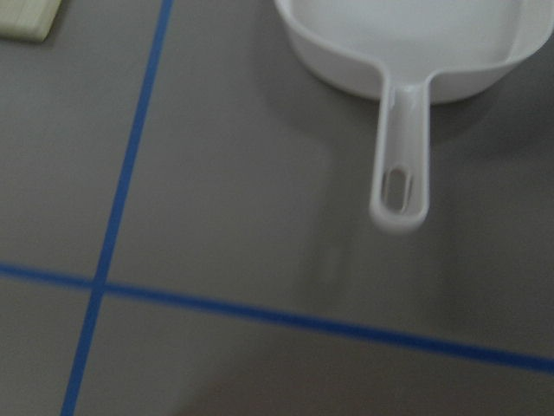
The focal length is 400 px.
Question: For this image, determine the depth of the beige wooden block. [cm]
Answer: Approximately 37.3 cm

